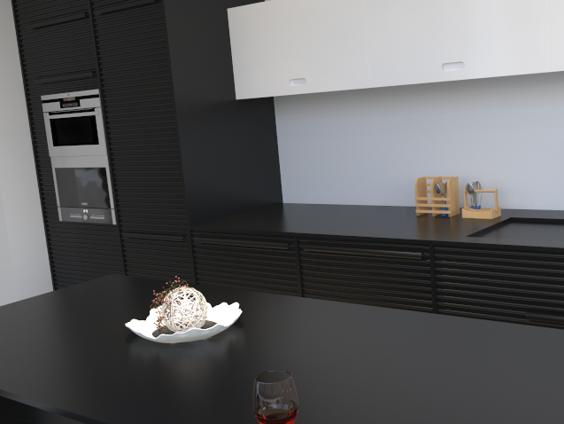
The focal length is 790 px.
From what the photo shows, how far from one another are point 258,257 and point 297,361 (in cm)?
207

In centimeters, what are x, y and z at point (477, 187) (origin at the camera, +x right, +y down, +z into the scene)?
(97, -12, 389)

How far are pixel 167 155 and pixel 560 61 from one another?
2.11m

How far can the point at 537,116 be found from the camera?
3.82 m

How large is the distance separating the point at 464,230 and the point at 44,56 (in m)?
2.90

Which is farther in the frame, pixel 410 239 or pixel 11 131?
pixel 11 131

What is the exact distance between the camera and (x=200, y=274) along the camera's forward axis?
4.38 m

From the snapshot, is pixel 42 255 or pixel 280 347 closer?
pixel 280 347

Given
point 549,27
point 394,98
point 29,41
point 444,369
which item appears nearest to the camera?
point 444,369

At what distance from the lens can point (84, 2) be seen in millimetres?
4598

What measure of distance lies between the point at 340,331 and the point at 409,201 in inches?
88.4

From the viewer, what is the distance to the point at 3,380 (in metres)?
2.06

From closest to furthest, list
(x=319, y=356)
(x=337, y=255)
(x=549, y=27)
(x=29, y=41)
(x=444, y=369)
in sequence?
(x=444, y=369), (x=319, y=356), (x=549, y=27), (x=337, y=255), (x=29, y=41)

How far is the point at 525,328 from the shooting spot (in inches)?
82.7

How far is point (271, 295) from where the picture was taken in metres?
2.69

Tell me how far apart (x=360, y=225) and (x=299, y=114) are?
1.12 meters

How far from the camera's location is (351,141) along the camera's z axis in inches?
179

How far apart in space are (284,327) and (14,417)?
1034mm

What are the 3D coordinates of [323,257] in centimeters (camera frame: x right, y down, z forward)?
(20, 22, 379)

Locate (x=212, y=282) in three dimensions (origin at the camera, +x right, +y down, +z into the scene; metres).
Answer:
(-0.39, 0.39, 4.32)

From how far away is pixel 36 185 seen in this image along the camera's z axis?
5219mm

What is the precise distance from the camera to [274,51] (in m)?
4.36

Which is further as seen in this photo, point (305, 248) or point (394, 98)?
point (394, 98)
